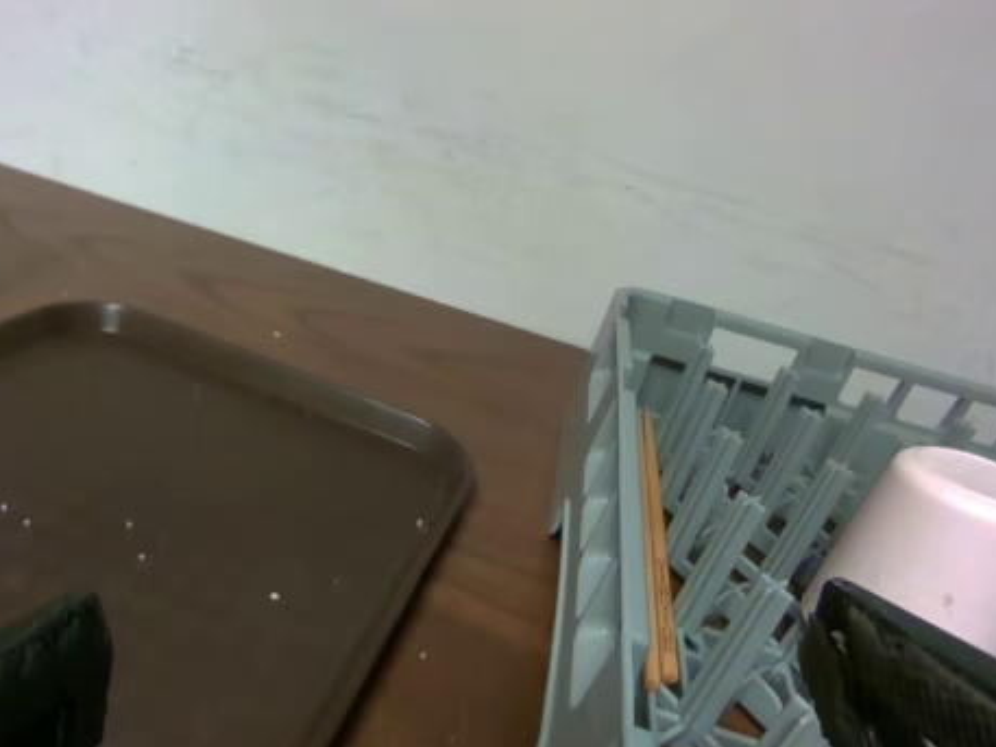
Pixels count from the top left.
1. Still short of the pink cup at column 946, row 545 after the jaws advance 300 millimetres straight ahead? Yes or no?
No.
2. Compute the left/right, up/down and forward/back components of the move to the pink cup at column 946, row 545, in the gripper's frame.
183 millimetres right / 88 millimetres down / 140 millimetres forward.
